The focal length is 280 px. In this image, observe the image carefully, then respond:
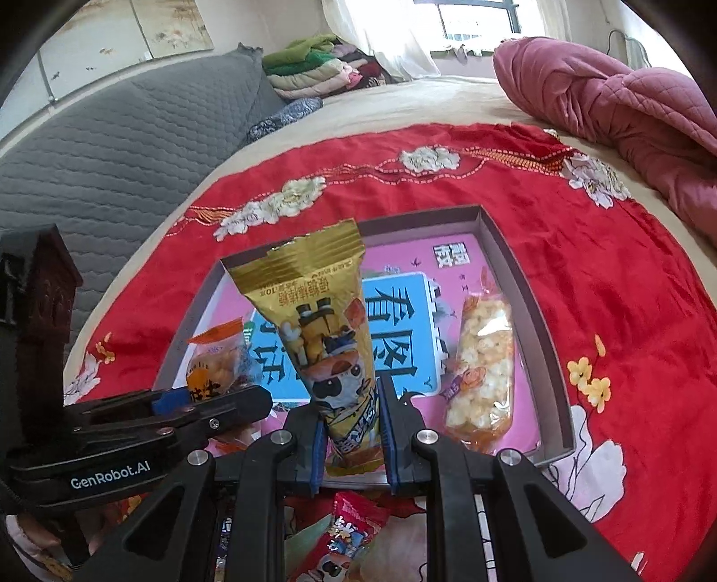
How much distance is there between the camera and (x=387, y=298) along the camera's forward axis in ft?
0.746

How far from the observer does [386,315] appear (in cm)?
21.6

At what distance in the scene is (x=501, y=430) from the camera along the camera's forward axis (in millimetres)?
100

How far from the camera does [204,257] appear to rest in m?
0.374

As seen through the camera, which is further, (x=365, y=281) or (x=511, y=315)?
(x=365, y=281)

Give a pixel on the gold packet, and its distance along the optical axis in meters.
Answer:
(323, 331), 0.074 meters

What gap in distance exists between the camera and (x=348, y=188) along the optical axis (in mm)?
363

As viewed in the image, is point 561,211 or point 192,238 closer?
point 561,211

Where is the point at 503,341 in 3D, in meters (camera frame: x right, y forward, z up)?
(0.073, 0.122, -0.014)

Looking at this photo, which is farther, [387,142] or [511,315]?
[387,142]

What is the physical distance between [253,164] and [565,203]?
2.313 feet

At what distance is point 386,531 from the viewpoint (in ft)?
0.392

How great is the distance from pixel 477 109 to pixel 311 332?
83.1 centimetres

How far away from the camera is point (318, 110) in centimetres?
104.5

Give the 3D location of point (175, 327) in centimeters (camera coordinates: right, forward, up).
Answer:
(-20.6, 26.8, -1.7)

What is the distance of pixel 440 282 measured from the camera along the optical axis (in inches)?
8.80

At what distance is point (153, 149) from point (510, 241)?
0.989m

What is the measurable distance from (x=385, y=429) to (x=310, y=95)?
188.6 cm
